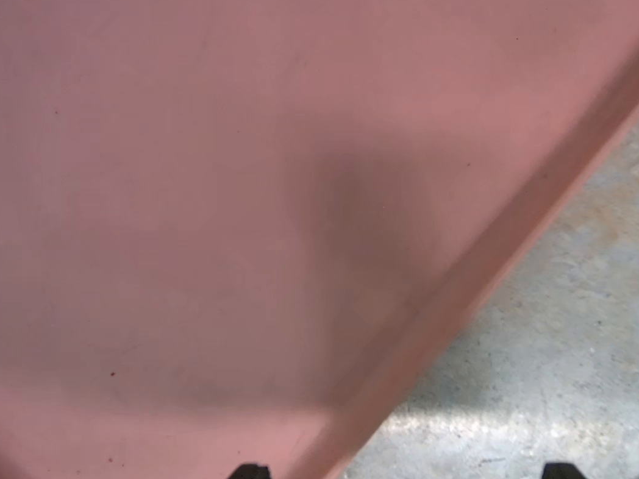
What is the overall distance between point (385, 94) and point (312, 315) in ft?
0.221

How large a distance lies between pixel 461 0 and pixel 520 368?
0.107 metres

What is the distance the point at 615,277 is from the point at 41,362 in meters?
0.185

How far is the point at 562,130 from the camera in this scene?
0.112m

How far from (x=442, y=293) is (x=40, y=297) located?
12.7cm

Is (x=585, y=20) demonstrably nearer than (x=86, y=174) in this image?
Yes

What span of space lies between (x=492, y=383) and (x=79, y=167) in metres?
0.144

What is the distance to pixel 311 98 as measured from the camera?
0.126 m

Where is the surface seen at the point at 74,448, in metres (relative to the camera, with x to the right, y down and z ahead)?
(-0.077, 0.064, 0.153)

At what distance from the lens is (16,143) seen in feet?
0.485

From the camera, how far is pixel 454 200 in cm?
12.0

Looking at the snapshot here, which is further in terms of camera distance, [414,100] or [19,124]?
[19,124]

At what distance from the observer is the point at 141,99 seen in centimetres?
13.7

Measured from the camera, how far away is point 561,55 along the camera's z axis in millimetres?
110

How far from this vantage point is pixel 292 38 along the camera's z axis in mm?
126

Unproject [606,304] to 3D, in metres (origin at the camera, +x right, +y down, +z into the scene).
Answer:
(0.091, 0.019, 0.113)

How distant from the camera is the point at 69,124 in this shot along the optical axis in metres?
0.143

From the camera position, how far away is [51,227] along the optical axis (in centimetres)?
14.8

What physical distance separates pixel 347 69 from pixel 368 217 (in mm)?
41

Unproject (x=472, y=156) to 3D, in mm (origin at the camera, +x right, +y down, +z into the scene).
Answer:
(47, -23, 118)
